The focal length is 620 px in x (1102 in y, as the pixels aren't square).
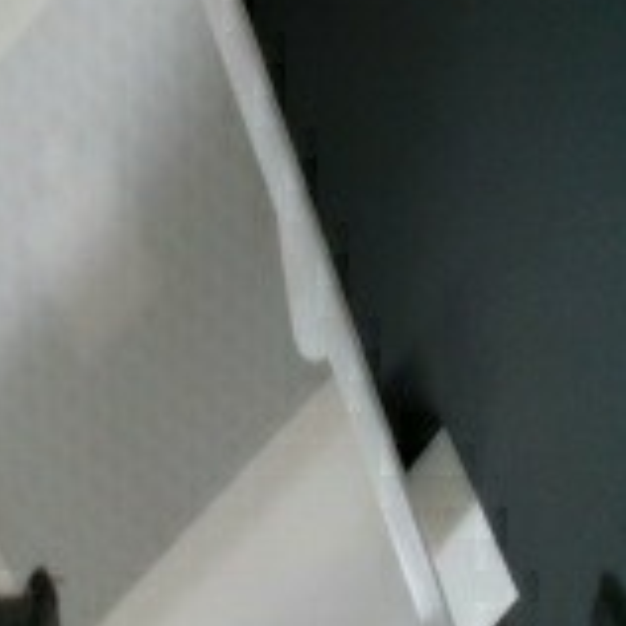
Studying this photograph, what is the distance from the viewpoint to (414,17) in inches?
6.95

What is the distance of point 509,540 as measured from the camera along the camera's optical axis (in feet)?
0.675

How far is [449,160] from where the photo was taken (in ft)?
0.604

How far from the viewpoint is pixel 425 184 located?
0.605 ft

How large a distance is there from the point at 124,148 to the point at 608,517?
0.541 ft

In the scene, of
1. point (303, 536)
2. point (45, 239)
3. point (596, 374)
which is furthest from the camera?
point (596, 374)

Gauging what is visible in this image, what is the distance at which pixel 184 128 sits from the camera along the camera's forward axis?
0.173 metres

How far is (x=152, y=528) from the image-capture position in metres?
0.190

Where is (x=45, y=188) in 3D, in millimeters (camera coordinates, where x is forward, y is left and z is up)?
(171, 74, 19)

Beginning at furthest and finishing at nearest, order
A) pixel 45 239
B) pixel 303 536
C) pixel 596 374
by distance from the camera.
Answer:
1. pixel 596 374
2. pixel 45 239
3. pixel 303 536

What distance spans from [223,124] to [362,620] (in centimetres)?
9.0

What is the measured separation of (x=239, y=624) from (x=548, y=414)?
10.8 cm

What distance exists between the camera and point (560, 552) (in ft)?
0.683

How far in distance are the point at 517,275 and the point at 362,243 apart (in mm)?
48

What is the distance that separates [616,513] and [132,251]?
16.0 centimetres

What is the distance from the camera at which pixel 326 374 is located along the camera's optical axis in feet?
0.614

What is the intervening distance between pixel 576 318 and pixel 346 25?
8.8 centimetres

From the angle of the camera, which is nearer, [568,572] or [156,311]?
[156,311]

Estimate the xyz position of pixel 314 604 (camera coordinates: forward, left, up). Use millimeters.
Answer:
(132, 0, -34)

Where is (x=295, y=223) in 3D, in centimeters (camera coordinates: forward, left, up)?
(9.0, 0.3, 0.7)

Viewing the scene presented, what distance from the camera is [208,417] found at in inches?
7.34

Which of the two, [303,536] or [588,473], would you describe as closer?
[303,536]

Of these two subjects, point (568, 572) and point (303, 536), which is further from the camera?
point (568, 572)
